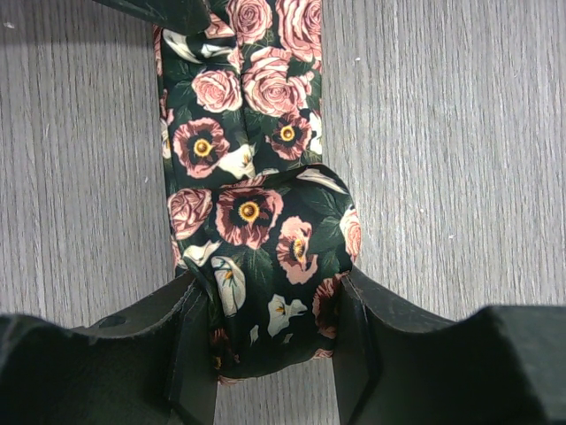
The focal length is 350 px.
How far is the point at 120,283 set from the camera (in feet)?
0.508

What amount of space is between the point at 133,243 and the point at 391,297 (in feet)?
0.380

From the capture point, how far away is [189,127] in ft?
0.475

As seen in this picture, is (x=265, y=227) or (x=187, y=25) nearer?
(x=265, y=227)

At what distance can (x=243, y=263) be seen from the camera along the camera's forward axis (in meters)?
0.109

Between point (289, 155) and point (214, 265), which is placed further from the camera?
point (289, 155)

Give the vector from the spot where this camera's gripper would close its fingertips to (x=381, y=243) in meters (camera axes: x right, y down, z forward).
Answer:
(0.048, -0.005, 0.010)

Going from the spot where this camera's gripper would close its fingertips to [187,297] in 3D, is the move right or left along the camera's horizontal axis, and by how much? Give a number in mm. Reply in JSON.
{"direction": "left", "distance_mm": 22}

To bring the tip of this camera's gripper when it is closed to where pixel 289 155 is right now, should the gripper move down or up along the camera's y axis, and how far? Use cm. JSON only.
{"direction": "up", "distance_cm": 4.3}

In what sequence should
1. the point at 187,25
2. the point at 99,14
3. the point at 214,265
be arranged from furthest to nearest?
the point at 99,14 > the point at 187,25 > the point at 214,265

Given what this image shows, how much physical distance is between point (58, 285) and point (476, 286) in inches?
7.52

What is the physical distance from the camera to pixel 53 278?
15.4 centimetres

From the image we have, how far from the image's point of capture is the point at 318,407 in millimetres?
158

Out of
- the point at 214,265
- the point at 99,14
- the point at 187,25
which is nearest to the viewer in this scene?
the point at 214,265

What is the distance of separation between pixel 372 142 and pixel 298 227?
69 mm

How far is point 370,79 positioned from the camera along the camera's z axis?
15.8 centimetres

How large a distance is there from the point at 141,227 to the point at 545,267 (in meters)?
0.189

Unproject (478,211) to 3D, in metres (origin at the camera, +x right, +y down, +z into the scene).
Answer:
(0.091, -0.002, 0.161)

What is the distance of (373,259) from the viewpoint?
15.9 centimetres

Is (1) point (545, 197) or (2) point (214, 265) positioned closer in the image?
(2) point (214, 265)

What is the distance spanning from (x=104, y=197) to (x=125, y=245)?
0.076 feet

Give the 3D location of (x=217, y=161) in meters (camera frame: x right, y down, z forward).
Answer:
(-0.027, -0.022, 0.143)

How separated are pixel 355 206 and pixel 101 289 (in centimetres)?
12.1

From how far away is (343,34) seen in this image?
0.158 metres

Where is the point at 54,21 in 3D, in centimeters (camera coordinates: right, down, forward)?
(-10.3, -8.6, 15.4)

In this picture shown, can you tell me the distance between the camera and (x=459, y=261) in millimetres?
161

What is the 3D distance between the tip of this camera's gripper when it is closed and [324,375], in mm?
61
